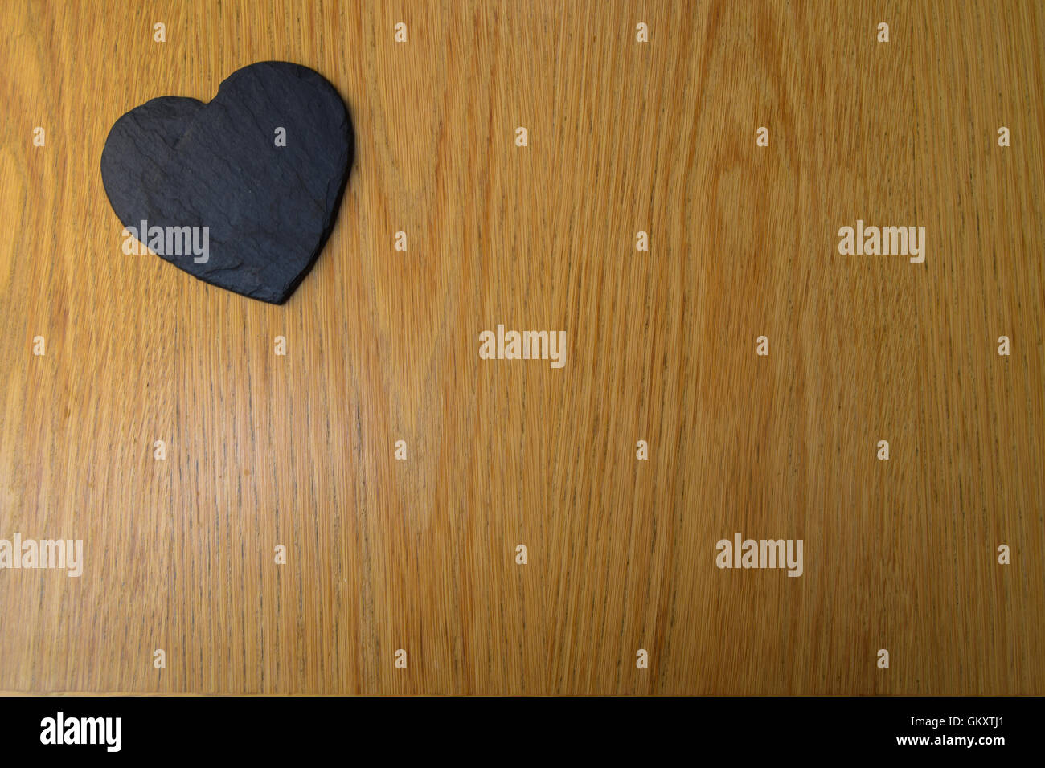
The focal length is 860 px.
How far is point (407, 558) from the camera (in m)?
0.352
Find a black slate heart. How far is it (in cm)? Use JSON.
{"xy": [235, 177], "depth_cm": 34.6}
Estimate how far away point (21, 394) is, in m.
0.359
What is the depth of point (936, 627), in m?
0.348
